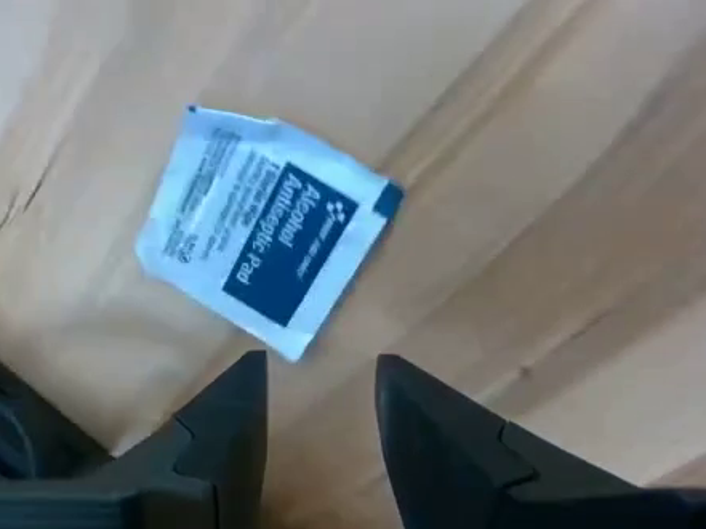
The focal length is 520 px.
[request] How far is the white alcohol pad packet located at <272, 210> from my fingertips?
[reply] 0.04 metres from the fingertips.
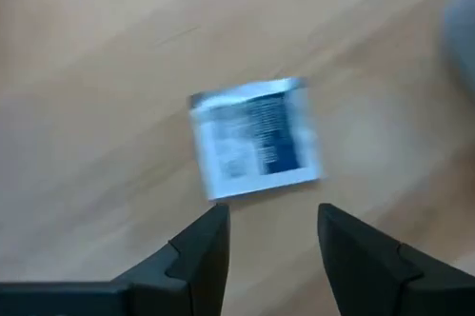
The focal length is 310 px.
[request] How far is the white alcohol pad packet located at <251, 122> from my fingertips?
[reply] 0.05 metres from the fingertips.
